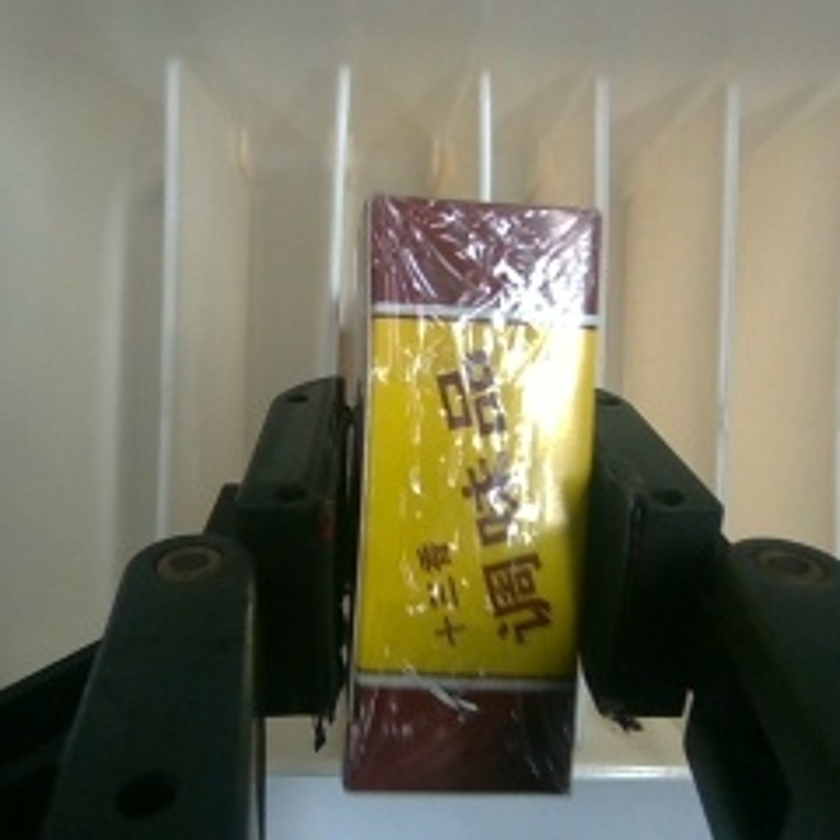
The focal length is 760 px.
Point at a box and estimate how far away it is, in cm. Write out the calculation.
Position in the image: (481, 509)
Endpoints: (463, 790), (487, 206)
Apparent size = sqrt((487 - 463)^2 + (790 - 206)^2) = 584 px
Real size ≈ 6.0 cm
Depth = focal length * real size / apparent size = 760 * 6.0 / 584 = 7.8 cm
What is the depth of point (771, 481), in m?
0.194
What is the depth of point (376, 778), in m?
0.080
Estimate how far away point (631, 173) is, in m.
0.186
